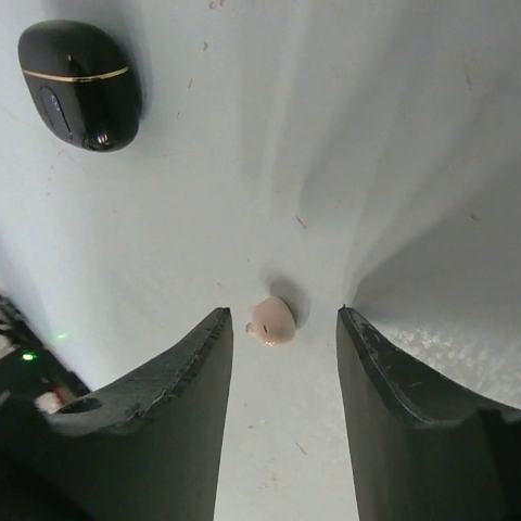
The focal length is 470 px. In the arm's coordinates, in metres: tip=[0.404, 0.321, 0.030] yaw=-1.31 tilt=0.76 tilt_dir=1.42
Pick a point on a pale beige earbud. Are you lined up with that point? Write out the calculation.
Pale beige earbud: pixel (270, 326)
Going straight down, the gripper lands at: (314, 293)
Offset right in the image ≈ -0.015 m
Offset up in the image ≈ -0.020 m
Image right, in the arm's axes = (cos(yaw), sin(yaw)) = (cos(-1.31), sin(-1.31)) = (0.258, -0.966)
Image up, in the arm's axes = (-sin(yaw), cos(yaw)) = (0.966, 0.258)
Move = offset right × image right + offset up × image up = -0.015 × (0.258, -0.966) + (-0.020) × (0.966, 0.258) = (-0.023, 0.009) m
New position = tip + move = (0.404, 0.321) + (-0.023, 0.009) = (0.381, 0.330) m
Distance to move = √((-0.023)² + 0.009²) = 0.025 m
Lined up (within 0.02 m)? 0.025 ≥ 0.02, so no
